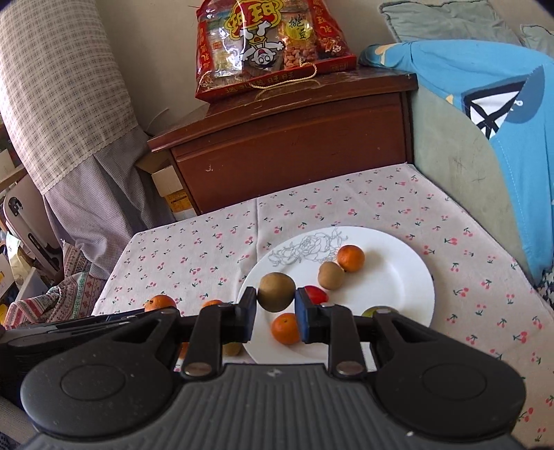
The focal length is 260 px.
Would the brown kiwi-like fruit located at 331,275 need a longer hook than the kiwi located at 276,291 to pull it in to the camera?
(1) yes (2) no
1

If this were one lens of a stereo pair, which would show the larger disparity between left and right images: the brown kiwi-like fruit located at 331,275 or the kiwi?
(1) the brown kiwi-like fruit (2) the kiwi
2

